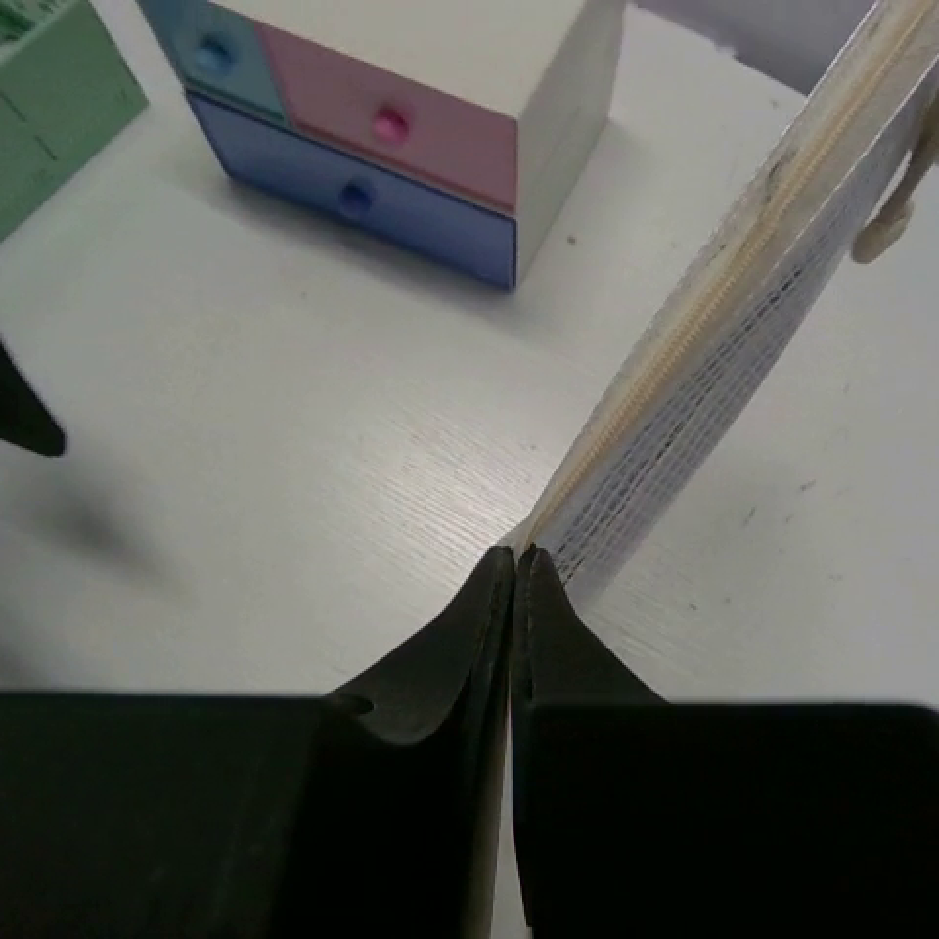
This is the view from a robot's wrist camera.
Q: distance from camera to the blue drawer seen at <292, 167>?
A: Somewhere near 49.8 centimetres.
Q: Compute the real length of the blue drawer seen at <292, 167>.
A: That's around 22.4 centimetres.
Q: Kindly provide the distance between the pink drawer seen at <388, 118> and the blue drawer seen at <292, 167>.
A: Roughly 11.6 centimetres in a straight line.
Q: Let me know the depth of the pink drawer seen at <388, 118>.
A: 41.5 centimetres.
